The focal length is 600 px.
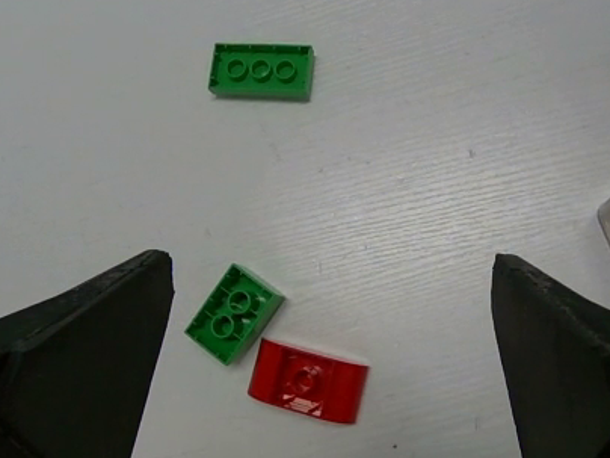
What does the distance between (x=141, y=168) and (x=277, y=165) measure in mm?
90

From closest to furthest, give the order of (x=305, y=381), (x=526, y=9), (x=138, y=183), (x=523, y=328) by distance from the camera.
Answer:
(x=523, y=328) → (x=305, y=381) → (x=526, y=9) → (x=138, y=183)

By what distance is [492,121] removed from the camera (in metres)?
0.344

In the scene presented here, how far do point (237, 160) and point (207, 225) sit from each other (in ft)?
0.146

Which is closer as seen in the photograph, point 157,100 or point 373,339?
point 373,339

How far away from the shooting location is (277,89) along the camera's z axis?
1.200ft

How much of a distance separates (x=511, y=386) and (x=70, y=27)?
40.0cm

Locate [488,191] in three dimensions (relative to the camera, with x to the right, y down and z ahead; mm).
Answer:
(107, -22, 337)

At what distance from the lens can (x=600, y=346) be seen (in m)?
0.083

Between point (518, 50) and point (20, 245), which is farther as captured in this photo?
point (20, 245)

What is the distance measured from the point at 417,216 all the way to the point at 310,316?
8.5 cm

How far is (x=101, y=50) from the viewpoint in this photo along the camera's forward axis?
41.2cm

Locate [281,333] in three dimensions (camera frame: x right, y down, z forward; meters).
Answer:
(-0.013, 0.060, 0.349)

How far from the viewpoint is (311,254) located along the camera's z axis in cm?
35.4

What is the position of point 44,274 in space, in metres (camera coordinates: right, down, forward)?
(-0.165, 0.028, 0.390)

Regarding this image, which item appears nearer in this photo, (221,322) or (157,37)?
(221,322)

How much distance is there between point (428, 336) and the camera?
1.085 ft

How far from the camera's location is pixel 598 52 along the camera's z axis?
0.337 m

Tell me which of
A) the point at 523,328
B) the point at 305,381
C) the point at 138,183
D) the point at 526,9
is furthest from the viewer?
the point at 138,183

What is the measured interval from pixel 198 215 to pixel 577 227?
22.5cm

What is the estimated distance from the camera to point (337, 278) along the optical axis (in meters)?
0.348

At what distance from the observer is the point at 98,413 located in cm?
11.3

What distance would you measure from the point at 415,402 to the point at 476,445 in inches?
1.50
